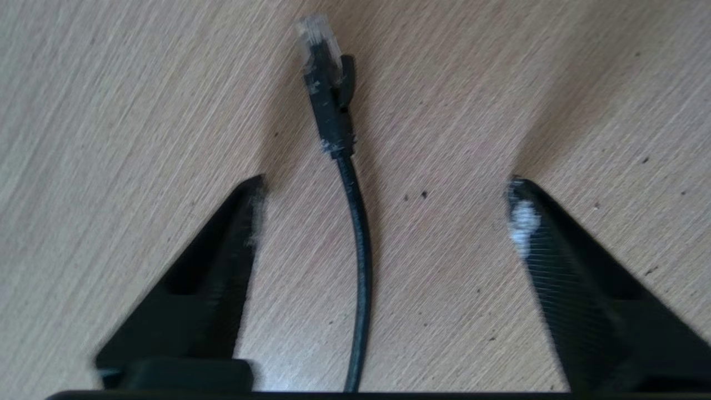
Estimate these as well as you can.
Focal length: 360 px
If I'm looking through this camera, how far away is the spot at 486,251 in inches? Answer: 4.8
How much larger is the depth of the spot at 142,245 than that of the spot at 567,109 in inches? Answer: 1.0
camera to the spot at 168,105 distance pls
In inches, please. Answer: 5.0
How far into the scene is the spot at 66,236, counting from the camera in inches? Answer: 5.4
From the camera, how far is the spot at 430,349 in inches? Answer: 5.4
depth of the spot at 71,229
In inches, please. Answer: 5.4
